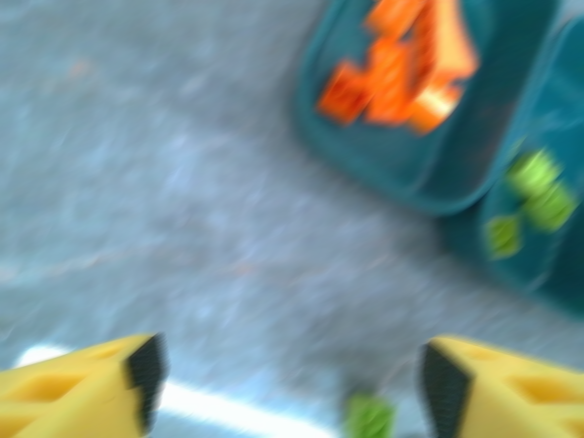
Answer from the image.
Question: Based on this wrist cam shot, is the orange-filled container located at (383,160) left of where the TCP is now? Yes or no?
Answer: no

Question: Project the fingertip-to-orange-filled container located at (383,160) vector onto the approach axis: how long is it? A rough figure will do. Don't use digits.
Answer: two hundred thirty-three millimetres

